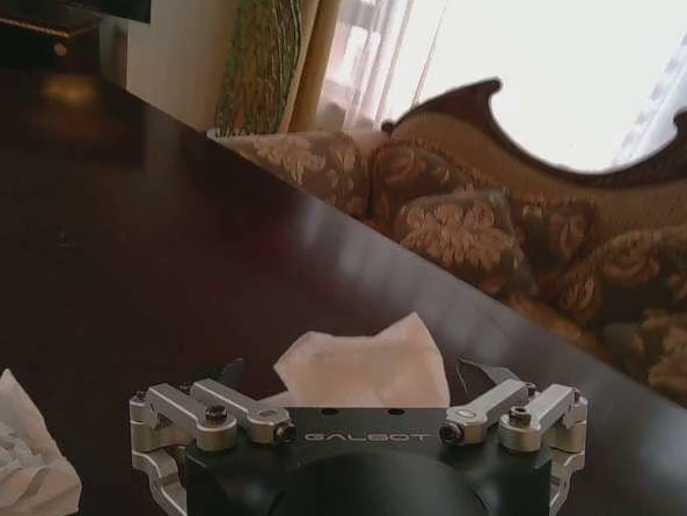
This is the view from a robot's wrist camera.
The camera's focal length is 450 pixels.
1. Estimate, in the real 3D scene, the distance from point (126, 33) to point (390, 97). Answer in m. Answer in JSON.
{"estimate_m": 1.4}
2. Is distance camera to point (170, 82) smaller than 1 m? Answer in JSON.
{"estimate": false}
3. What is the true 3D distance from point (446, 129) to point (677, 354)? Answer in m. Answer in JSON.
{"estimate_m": 1.0}
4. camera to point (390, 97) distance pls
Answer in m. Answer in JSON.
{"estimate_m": 2.4}
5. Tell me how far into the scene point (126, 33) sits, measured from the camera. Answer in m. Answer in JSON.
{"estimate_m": 2.2}
